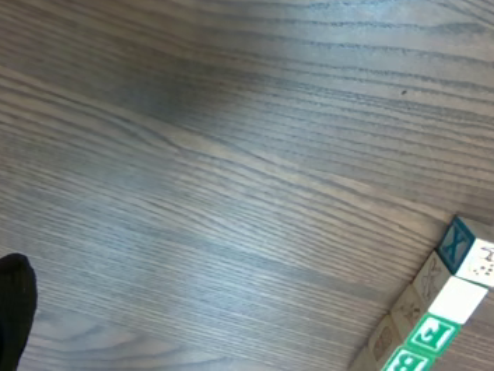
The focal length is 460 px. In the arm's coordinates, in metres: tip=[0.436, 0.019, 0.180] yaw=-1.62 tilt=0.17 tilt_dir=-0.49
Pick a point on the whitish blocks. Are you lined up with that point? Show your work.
Whitish blocks: pixel (475, 279)
Going straight down, the gripper lands at: (242, 85)
Offset right in the picture ≈ 0.148 m
Offset up in the picture ≈ -0.121 m
Picture right, in the arm's axes = (cos(yaw), sin(yaw)) = (cos(-1.62), sin(-1.62)) = (-0.049, -0.999)
Picture up, in the arm's axes = (-sin(yaw), cos(yaw)) = (0.999, -0.049)
Move = offset right · picture right + offset up · picture up = 0.148 · (-0.049, -0.999) + (-0.121) · (0.999, -0.049) = (-0.128, -0.142) m
New position = tip + move = (0.436, 0.019) + (-0.128, -0.142) = (0.308, -0.123) m
Distance to move = √((-0.128)² + (-0.142)²) = 0.191 m
Lined up (within 0.02 m)? 0.191 ≥ 0.02, so no
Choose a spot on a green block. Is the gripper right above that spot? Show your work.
Green block: pixel (420, 336)
Going straight down, the gripper lands at: (242, 85)
Offset right in the picture ≈ 0.117 m
Offset up in the picture ≈ -0.165 m
Picture right, in the arm's axes = (cos(yaw), sin(yaw)) = (cos(-1.62), sin(-1.62)) = (-0.049, -0.999)
Picture up, in the arm's axes = (-sin(yaw), cos(yaw)) = (0.999, -0.049)
Move = offset right · picture right + offset up · picture up = 0.117 · (-0.049, -0.999) + (-0.165) · (0.999, -0.049) = (-0.171, -0.109) m
New position = tip + move = (0.436, 0.019) + (-0.171, -0.109) = (0.265, -0.090) m
Distance to move = √((-0.171)² + (-0.109)²) = 0.203 m
Lined up (within 0.02 m)? 0.203 ≥ 0.02, so no
